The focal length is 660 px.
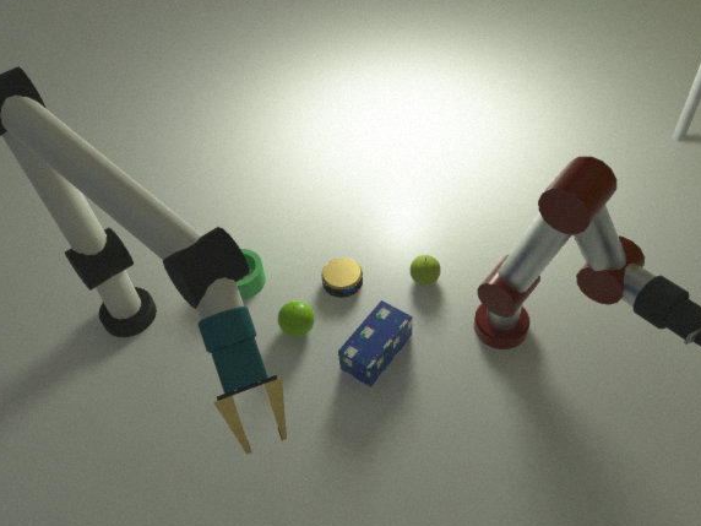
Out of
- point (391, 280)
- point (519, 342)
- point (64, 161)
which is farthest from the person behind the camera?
point (391, 280)

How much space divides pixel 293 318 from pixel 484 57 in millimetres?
1075

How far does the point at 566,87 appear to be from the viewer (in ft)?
5.822

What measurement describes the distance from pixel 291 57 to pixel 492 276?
43.60 inches

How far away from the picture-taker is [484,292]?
3.815 ft

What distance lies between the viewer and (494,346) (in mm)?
1239

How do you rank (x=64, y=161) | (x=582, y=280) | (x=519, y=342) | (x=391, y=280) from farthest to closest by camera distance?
(x=391, y=280) > (x=519, y=342) > (x=582, y=280) > (x=64, y=161)

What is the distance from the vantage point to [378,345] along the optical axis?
1193mm

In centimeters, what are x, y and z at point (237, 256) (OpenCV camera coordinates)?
(-15.7, -0.8, 91.1)

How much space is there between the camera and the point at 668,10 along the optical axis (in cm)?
200.2

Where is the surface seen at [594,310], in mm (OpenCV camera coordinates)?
(484, 95, 1290)

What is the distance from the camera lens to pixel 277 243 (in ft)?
4.795

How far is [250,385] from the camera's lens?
0.904 m

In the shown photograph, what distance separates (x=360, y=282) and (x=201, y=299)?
501 mm

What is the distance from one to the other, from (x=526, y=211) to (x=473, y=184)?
0.474ft

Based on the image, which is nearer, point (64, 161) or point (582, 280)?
point (64, 161)

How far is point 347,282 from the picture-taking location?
1330 mm

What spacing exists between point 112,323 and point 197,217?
0.341m

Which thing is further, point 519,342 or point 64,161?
point 519,342

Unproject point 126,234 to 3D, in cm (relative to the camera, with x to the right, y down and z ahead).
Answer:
(-51.1, -6.4, 150.8)

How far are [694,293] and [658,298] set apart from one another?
0.377 m

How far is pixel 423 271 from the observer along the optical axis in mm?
1316
